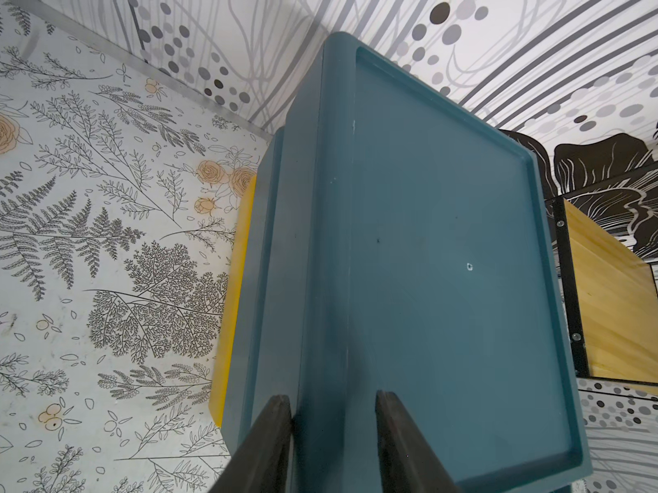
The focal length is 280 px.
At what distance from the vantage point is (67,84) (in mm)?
265

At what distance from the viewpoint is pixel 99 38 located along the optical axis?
291 millimetres

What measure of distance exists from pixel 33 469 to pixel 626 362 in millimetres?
617

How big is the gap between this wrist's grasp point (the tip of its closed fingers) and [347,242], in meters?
0.055

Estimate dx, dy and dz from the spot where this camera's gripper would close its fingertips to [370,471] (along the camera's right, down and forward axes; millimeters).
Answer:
(15, 25, 4)

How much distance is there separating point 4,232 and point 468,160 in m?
0.358

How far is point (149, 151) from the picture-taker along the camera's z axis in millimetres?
289

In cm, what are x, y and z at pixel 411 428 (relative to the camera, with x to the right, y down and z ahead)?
(2.2, 4.6, 7.4)

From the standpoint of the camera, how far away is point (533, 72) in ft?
0.912

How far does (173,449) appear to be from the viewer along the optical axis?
0.246 metres

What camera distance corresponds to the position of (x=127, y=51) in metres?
0.302

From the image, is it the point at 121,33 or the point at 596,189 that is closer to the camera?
the point at 121,33

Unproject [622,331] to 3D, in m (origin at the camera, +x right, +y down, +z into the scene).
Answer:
(0.390, 0.106, 0.366)

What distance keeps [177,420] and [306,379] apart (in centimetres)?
23.5

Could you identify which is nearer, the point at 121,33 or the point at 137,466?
the point at 137,466

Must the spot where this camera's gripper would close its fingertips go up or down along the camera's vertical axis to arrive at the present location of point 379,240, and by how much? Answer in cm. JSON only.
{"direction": "up", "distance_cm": 5.4}

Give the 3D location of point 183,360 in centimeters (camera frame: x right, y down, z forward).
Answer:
(-14.0, 10.3, 26.5)

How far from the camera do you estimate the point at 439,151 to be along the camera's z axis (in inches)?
6.58

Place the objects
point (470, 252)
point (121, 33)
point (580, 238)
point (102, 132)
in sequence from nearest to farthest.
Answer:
point (470, 252)
point (102, 132)
point (121, 33)
point (580, 238)

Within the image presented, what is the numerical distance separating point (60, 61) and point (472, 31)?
39.3 cm

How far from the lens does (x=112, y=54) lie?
29.3 centimetres

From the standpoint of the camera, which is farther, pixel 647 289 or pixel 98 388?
pixel 647 289

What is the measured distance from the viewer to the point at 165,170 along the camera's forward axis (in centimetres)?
29.3

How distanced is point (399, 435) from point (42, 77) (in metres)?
0.391

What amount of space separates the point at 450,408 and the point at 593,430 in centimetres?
80.3

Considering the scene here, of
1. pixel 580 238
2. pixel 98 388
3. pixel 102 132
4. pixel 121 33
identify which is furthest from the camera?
pixel 580 238

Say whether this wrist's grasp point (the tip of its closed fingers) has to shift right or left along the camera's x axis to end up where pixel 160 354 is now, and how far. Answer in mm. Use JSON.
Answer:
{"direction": "left", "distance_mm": 158}
